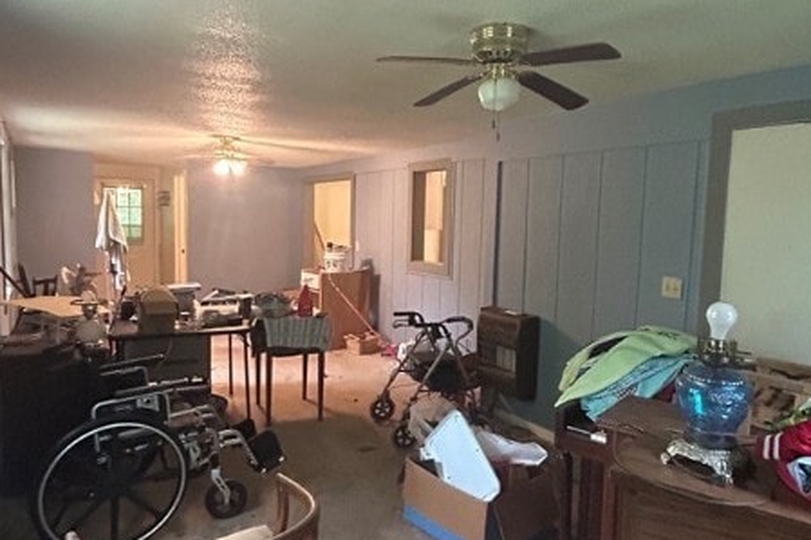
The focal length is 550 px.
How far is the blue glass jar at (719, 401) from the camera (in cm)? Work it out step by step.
Endpoints: (711, 356), (711, 447)
Actual size ~ 19.6 cm
Size in pixels = 447 - 356 = 91 px
Distance from the camera = focal length * actual size / size in pixels = 550 * 19.6 / 91 = 118.5 cm
